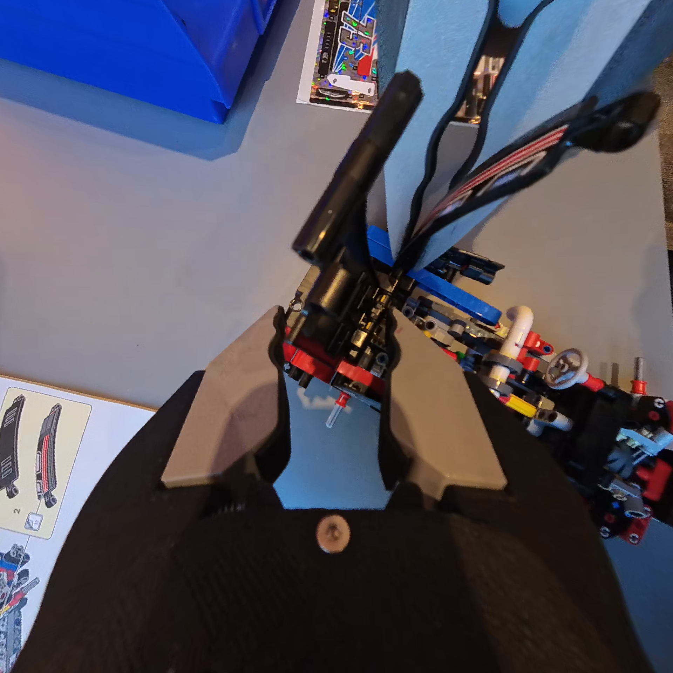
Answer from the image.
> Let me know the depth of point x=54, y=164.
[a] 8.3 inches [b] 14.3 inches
a
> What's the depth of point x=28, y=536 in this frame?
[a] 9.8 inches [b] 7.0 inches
b
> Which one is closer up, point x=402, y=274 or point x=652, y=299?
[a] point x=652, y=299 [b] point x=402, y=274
b
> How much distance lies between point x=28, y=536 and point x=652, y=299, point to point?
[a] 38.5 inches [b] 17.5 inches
b
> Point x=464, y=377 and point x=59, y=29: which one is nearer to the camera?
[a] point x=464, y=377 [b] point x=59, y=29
a
